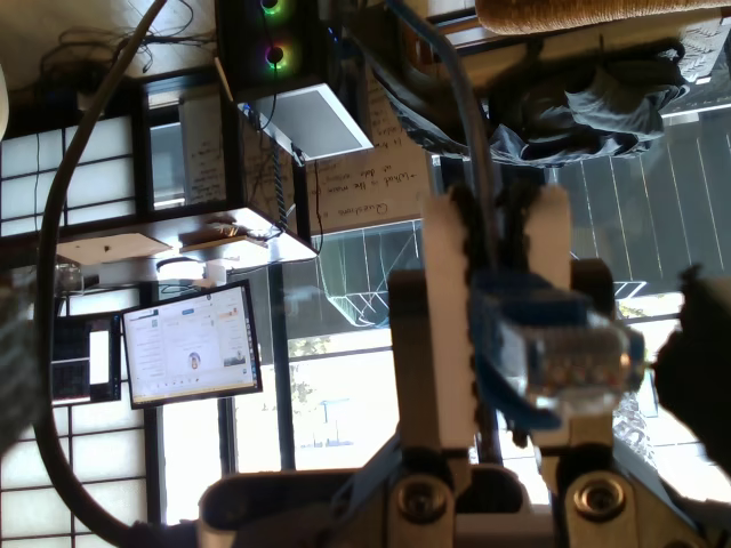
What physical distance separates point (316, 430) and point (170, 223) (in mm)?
1378

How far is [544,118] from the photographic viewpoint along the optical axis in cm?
186.7

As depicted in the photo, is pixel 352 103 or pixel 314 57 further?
pixel 352 103

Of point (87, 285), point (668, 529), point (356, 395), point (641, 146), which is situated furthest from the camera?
point (356, 395)

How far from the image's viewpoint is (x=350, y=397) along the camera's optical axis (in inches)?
111.26

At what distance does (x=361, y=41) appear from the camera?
189.1cm

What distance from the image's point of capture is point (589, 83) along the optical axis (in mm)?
1731

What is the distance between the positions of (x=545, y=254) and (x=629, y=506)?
0.040 metres

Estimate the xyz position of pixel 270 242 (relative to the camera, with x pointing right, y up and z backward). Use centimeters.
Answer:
(-26.2, 10.2, -196.4)

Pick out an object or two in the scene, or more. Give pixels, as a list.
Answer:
- plug [560,355]

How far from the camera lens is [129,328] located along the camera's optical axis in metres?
2.185

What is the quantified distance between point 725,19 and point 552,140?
497mm

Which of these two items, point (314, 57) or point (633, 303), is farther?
point (633, 303)

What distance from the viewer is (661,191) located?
2643 millimetres

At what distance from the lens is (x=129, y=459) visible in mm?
2542

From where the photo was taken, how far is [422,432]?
0.359 feet

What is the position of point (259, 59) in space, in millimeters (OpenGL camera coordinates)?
(-245, 520, -1661)

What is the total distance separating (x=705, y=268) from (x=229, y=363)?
5.784 ft
